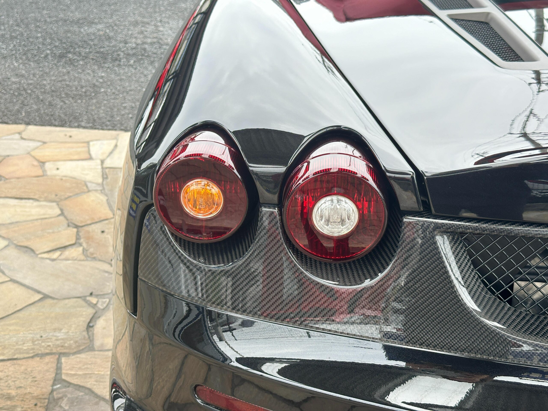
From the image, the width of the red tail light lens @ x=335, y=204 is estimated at fifteen centimetres.
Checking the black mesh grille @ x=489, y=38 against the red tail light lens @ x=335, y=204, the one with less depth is the red tail light lens.
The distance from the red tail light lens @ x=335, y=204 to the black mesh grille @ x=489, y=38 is forty-eight centimetres.
